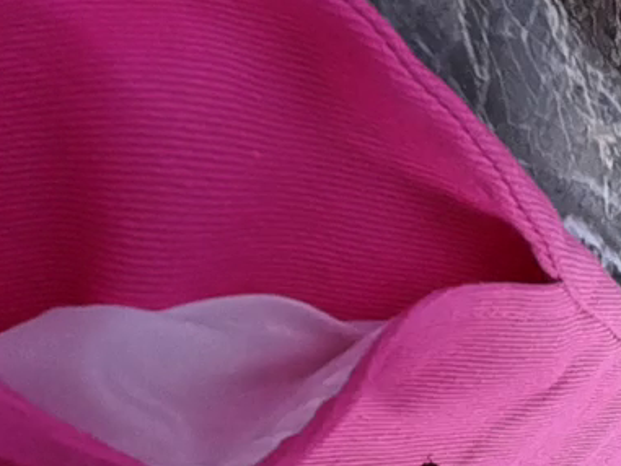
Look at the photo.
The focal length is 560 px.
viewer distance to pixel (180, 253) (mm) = 94
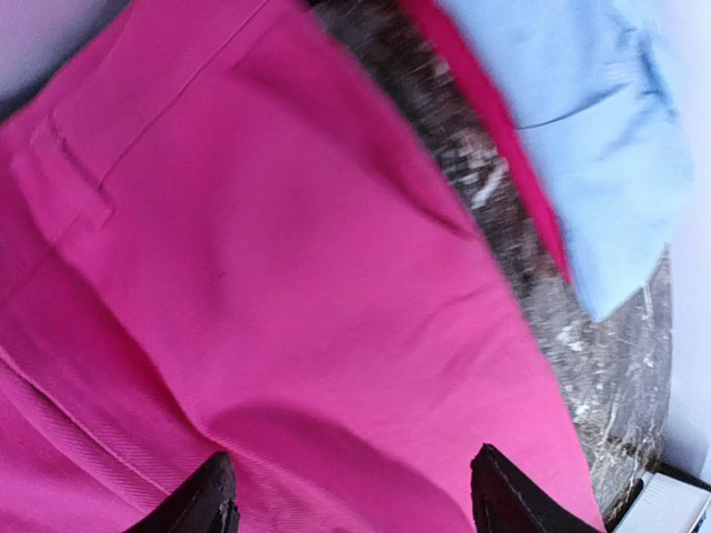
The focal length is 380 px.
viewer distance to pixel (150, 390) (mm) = 132
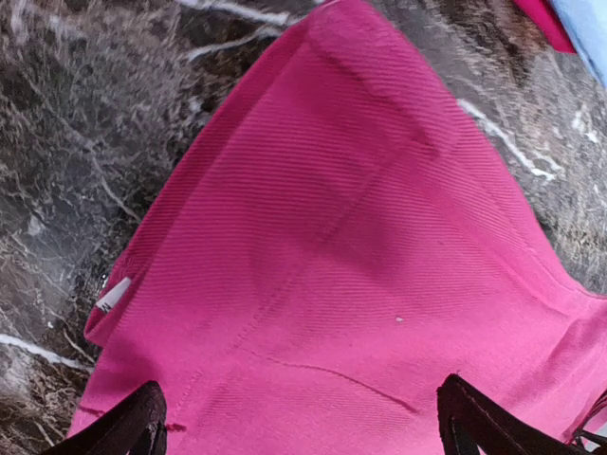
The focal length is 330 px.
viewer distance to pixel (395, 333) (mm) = 126
